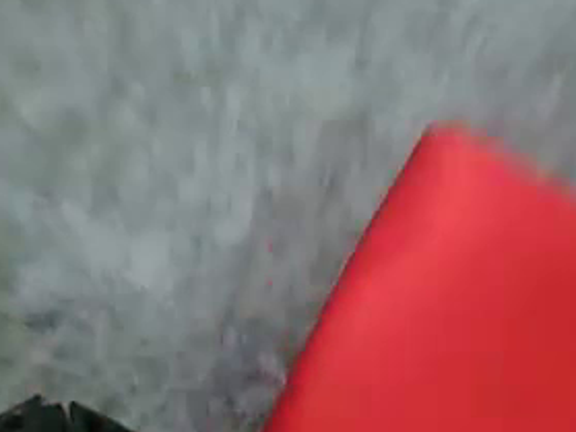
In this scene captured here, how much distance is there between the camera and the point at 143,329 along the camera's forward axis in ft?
0.460

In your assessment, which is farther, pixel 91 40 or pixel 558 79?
pixel 558 79

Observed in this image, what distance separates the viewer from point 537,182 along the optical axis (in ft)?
0.467

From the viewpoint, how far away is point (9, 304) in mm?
134

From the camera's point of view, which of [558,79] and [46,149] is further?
[558,79]

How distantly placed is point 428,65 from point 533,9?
18mm

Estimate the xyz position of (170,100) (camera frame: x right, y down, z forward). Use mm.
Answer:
(-17, -17, 137)

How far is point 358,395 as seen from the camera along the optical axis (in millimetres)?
141

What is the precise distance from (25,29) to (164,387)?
0.186 ft

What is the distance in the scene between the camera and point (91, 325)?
0.138m

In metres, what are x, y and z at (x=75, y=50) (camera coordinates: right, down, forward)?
(-0.030, -0.024, 0.133)

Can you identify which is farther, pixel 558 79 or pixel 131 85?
pixel 558 79

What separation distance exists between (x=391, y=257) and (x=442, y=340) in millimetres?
15

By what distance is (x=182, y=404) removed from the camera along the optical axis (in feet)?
0.470

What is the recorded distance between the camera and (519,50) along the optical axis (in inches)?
6.02

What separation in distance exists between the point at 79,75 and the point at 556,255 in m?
0.074

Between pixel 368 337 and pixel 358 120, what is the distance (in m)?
0.032

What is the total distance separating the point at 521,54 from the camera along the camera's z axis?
0.503 feet

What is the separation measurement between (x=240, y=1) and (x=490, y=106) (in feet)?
0.138

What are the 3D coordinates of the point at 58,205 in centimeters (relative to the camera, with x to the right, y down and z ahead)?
(-3.3, -0.2, 13.5)

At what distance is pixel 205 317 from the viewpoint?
0.142 m
